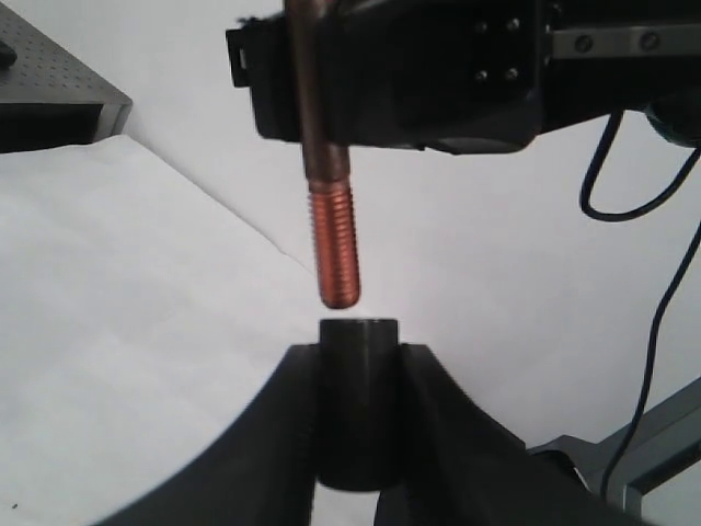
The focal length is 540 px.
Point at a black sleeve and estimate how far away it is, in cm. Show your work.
Position in the image: (358, 439)
Opposite edges: (355, 491), (359, 319)
Size in the image = √((359 − 355)² + (491 − 319)²) = 172 px
Actual size ≈ 3.2 cm
Distance = focal length × actual size ÷ size in the image = 540 × 3.2 ÷ 172 = 10.0 cm
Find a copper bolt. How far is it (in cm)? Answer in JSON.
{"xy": [331, 235], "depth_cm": 11.0}
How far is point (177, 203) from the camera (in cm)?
78.7
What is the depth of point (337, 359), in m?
0.109
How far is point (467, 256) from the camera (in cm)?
77.1
